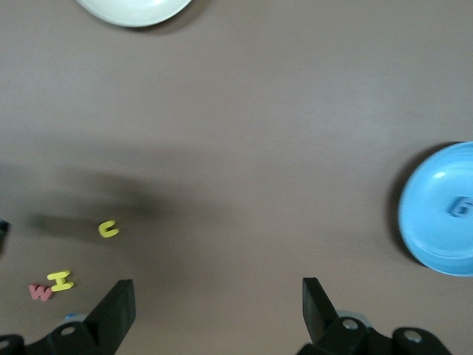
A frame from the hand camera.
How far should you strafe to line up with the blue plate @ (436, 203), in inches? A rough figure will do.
12 inches to the right.
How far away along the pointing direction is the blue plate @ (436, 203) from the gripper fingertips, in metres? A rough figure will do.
Around 0.25 metres.
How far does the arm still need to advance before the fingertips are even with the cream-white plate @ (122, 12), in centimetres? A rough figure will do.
Around 26 centimetres.
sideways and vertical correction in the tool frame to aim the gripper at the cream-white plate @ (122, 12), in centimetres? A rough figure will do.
14 centimetres to the left and 26 centimetres up.
